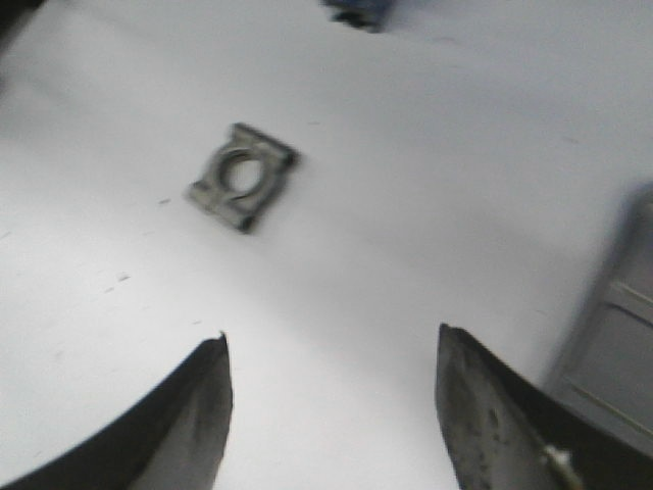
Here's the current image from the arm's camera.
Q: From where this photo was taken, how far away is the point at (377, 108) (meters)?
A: around 0.27 m
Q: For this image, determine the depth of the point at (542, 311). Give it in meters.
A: around 0.21 m
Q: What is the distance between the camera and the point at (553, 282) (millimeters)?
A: around 214 mm
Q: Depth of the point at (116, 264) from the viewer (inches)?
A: around 11 in
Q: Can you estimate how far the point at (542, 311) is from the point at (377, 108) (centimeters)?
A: around 13 cm
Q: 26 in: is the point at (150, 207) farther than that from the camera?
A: no
